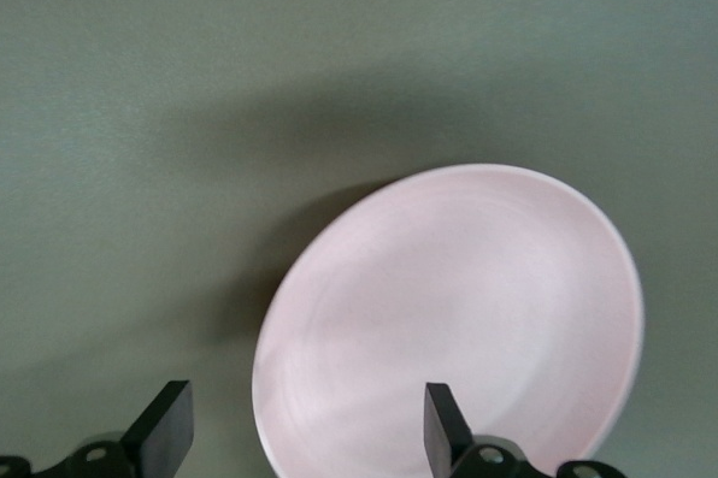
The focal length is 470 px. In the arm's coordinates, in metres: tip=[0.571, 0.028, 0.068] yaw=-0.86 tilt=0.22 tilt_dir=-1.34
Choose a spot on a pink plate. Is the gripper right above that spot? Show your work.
Pink plate: at (481, 279)
Where the gripper would land: (289, 349)
Error right in the image ≈ 0.101 m
Error up in the image ≈ 0.024 m
Image right, in the arm's axes = (cos(yaw), sin(yaw)) = (cos(-0.86), sin(-0.86)) = (0.652, -0.758)
Image up, in the arm's axes = (-sin(yaw), cos(yaw)) = (0.758, 0.652)
Move = error right × image right + error up × image up = 0.101 × (0.652, -0.758) + 0.024 × (0.758, 0.652) = (0.084, -0.061) m
Goal = tip + move = (0.571, 0.028) + (0.084, -0.061) = (0.655, -0.033) m
Distance to move = √(0.084² + (-0.061)²) = 0.104 m
Lined up (within 0.02 m)? 0.104 ≥ 0.02, so no
